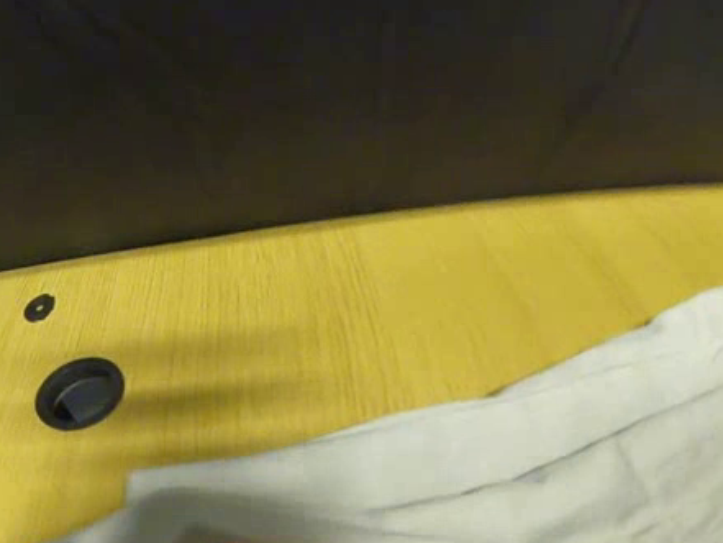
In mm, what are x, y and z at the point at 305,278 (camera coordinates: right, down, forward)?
(-34, 5, 317)

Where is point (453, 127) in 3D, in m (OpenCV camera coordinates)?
(0.056, -0.086, 0.277)

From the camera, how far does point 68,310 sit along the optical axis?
0.293 metres

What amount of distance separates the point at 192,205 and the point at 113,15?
14.3 cm

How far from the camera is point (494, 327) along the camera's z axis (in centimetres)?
28.7

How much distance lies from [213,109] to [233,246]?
0.431ft

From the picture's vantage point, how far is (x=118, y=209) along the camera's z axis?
0.902 ft

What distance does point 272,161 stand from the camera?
0.276 metres

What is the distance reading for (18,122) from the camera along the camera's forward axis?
200mm

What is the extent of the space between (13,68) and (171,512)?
9.02 inches

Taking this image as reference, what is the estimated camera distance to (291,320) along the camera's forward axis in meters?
0.290

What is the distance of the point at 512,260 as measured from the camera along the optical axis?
1.088 ft

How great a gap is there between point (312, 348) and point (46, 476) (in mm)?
155

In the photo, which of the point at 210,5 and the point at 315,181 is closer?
the point at 210,5

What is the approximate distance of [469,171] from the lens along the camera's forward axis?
0.316m

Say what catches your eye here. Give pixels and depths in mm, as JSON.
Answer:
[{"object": "white trousers", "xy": [513, 492], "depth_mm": 206}]

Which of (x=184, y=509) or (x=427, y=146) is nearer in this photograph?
(x=184, y=509)

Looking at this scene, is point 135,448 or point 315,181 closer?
point 135,448
